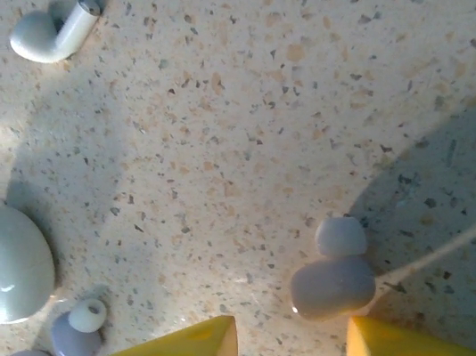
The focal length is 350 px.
Lateral offset, tool tip to the pale oval case at (x=20, y=262)?
To line the gripper up with the pale oval case at (x=20, y=262), it needs to move 10.2cm left.
How far forward along the gripper's axis does the pale oval case at (x=20, y=262) sit relative to the gripper's fingertips?
The gripper's remaining advance to be level with the pale oval case at (x=20, y=262) is 3.9cm.
